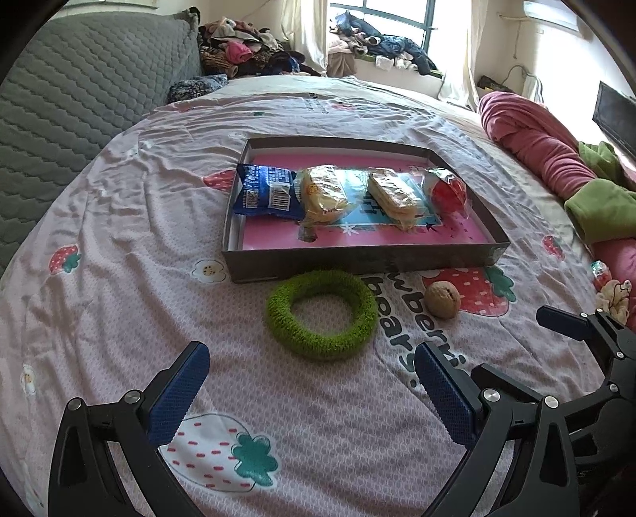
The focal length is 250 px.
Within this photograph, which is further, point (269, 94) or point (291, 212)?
point (269, 94)

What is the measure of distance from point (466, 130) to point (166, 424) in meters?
1.022

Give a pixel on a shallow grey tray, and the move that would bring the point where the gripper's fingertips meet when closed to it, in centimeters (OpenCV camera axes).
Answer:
[357, 259], offset (3.6, -4.6, 6.8)

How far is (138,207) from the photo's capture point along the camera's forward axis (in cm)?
25.2

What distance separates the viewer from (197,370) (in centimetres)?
9.5

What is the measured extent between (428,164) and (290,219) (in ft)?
0.911

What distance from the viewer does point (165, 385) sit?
70 millimetres

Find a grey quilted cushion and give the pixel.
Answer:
(79, 100)

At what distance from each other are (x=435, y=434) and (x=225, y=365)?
0.151 metres

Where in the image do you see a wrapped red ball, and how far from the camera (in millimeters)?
(449,191), 237 millimeters

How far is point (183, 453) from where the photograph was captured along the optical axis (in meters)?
0.104

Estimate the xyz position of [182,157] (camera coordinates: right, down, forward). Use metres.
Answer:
(-0.216, -0.188, 0.327)

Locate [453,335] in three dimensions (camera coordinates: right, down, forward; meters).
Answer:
(0.114, 0.052, 0.174)

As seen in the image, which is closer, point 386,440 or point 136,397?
point 136,397

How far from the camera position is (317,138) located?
1.072 feet

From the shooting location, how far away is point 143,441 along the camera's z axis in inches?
1.66

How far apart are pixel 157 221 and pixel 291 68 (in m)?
1.757

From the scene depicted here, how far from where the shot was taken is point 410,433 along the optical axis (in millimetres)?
125

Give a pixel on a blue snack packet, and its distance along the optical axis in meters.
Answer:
(266, 191), 0.228 meters

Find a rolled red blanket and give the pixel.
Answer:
(532, 139)

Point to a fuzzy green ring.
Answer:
[322, 314]

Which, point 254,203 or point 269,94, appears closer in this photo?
point 254,203

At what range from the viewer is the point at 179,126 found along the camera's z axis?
1.397 feet
